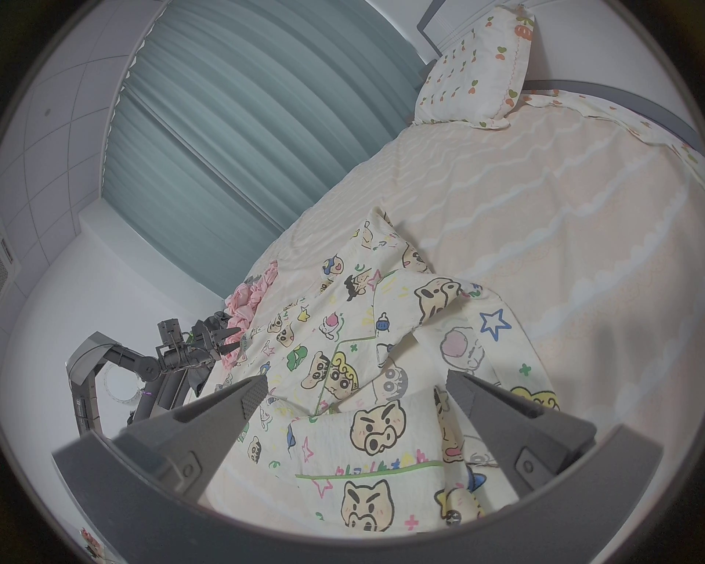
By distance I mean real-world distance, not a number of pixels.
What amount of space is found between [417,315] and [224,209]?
1.895 meters

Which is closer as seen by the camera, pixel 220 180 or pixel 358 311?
pixel 358 311

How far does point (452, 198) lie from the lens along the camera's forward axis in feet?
0.808

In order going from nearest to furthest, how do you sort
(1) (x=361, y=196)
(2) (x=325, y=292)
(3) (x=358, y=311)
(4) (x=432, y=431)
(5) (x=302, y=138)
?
1. (4) (x=432, y=431)
2. (3) (x=358, y=311)
3. (2) (x=325, y=292)
4. (1) (x=361, y=196)
5. (5) (x=302, y=138)

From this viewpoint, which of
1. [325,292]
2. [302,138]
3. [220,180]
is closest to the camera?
[325,292]

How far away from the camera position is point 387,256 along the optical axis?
0.206m

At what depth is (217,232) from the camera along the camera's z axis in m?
1.614

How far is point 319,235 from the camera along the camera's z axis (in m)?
0.616

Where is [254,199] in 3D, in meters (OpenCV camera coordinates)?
(-0.831, -0.703, 1.435)

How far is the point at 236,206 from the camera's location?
1.437m

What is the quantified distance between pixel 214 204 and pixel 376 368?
193.7 cm

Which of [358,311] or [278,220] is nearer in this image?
[358,311]

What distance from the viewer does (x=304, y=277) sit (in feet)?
1.499

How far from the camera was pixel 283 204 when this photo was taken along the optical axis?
57.72 inches

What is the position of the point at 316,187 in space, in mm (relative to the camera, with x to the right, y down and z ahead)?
(-277, -736, 1366)

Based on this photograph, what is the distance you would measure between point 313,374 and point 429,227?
25.0 cm

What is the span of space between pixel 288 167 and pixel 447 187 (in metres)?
1.377

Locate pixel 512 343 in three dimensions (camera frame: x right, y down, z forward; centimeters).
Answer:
(11.4, 4.4, 10.7)

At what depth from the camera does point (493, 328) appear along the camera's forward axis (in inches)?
4.80

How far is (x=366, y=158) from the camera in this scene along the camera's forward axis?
1.214m

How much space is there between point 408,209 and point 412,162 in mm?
241

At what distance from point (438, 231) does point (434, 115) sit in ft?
2.212

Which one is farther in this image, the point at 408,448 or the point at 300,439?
the point at 300,439
